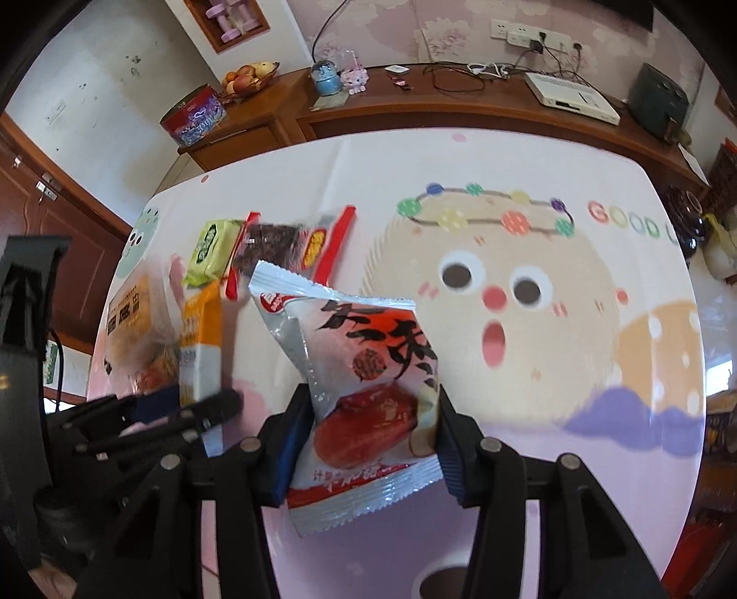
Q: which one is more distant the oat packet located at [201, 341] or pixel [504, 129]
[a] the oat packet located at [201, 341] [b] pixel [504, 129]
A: [b]
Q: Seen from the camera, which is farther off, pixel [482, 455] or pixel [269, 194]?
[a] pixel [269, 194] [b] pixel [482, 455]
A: [a]
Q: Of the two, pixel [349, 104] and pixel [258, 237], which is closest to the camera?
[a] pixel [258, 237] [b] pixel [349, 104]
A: [a]
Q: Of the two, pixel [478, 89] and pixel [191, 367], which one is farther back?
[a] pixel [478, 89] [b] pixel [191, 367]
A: [a]
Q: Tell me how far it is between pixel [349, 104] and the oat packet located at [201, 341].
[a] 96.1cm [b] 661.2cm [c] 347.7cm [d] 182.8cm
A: [a]
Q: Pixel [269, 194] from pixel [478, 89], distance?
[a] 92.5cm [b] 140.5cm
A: [a]
